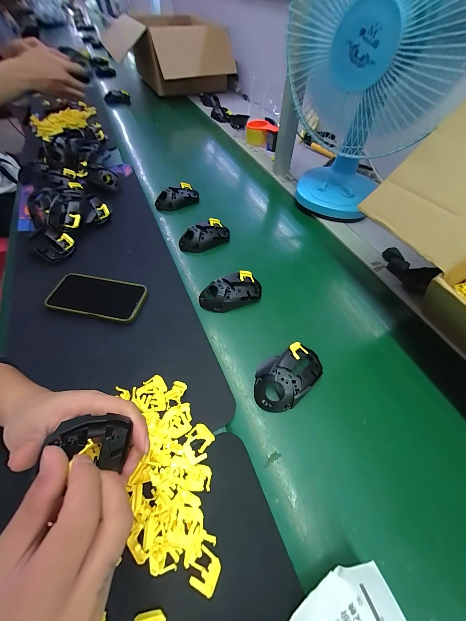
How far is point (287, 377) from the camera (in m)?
0.318
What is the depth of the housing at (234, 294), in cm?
41.9
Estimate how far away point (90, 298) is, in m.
0.398
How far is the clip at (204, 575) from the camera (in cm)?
22.3
